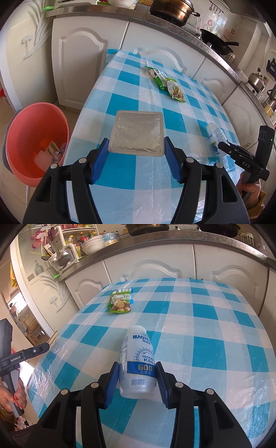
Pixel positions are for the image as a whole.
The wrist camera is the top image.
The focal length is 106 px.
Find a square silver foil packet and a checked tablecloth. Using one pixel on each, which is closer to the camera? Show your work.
Square silver foil packet: at (138, 132), depth ≈ 12.2 cm
Checked tablecloth: at (121, 96), depth ≈ 21.0 cm
Compare the depths: 12.2 < 21.0
Closer to the camera: square silver foil packet
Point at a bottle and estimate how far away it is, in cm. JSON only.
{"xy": [215, 134], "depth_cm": 19.7}
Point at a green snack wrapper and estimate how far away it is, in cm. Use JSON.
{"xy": [165, 81], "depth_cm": 30.0}
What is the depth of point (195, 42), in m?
0.340
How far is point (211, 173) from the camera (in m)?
0.058
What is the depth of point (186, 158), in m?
0.074
